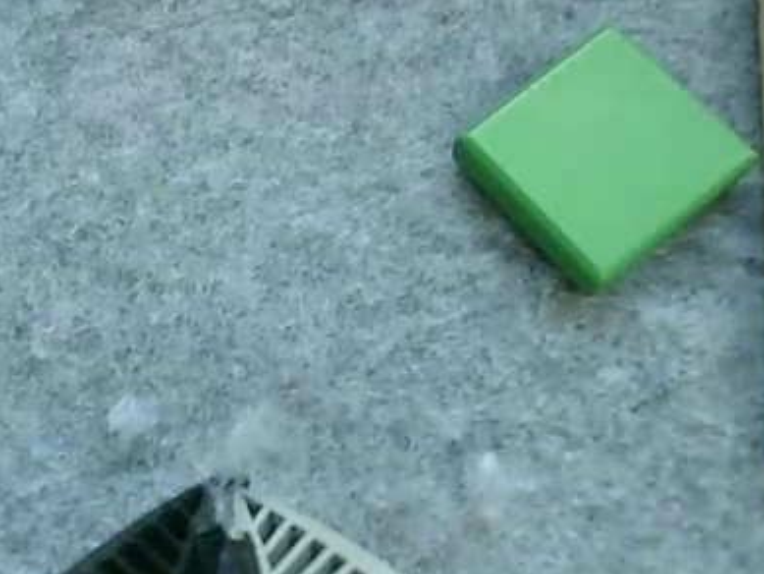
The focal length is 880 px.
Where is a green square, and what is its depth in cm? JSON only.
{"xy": [603, 154], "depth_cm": 14.7}
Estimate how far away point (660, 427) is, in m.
0.14
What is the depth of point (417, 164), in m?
0.16
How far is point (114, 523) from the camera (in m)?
0.15
